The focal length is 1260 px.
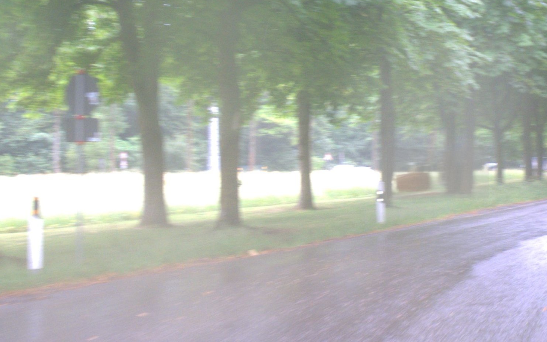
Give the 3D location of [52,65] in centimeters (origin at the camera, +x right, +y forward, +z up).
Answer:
(-622, 3566, 295)

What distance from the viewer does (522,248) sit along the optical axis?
18.6 meters

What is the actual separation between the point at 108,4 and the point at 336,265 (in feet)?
57.9

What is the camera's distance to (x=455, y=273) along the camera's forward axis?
49.6ft

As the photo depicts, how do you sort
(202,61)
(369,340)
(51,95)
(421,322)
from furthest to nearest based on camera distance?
(51,95) → (202,61) → (421,322) → (369,340)

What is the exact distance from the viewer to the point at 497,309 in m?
11.9

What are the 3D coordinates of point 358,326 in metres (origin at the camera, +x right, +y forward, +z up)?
(0.72, 10.73, -1.31)

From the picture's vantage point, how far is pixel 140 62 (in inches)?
1288

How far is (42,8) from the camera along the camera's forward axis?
29.7 meters

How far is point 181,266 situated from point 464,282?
4.17m

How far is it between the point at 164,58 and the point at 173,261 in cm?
1643

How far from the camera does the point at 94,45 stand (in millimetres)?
36750

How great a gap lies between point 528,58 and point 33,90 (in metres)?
17.2

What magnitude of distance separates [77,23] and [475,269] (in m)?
20.7

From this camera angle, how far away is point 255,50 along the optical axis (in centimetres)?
3086

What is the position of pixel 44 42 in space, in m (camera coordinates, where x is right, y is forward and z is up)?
(-5.24, 29.00, 2.92)

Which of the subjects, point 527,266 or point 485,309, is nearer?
point 485,309

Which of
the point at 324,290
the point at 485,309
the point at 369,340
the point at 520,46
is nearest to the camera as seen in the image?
the point at 369,340

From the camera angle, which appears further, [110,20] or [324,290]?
[110,20]

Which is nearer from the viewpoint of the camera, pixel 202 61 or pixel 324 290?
pixel 324 290

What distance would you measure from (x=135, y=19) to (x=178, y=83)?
5.73 metres

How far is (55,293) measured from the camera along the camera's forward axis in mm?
13798

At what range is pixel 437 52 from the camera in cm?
3299
